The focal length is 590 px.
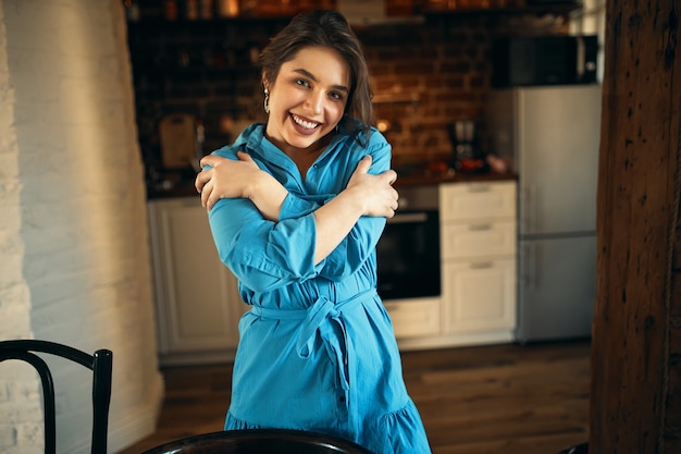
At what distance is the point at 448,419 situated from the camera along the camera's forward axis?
2.70m

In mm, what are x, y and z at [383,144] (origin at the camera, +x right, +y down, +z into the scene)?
(94, -180, 1289)

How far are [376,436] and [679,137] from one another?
3.30ft

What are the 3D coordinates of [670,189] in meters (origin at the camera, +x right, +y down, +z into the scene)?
(0.81, -0.09, 1.44)

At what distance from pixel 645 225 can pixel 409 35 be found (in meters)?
2.75

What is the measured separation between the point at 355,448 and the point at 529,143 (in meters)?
2.79

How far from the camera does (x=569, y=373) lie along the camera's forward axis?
10.2ft

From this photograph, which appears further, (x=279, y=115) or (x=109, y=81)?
(x=109, y=81)

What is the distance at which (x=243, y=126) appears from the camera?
378 cm

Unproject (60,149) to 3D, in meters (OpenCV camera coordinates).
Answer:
(-1.03, -0.28, 2.17)

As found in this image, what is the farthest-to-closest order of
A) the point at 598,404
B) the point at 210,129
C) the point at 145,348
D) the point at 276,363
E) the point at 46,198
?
the point at 210,129
the point at 145,348
the point at 46,198
the point at 598,404
the point at 276,363

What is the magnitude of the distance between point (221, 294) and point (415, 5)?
223 centimetres

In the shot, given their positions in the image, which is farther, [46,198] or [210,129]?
[210,129]

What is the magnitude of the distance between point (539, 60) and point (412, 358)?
1.90 metres

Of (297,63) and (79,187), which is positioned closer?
(297,63)

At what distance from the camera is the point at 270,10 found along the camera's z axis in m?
3.76

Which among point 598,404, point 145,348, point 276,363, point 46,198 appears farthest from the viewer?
point 145,348

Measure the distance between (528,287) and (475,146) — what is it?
1.05 m

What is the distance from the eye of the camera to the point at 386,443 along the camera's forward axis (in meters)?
1.12

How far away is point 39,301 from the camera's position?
6.89 feet

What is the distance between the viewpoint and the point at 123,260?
251 cm

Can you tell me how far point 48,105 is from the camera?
2117 millimetres

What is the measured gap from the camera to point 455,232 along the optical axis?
3428mm
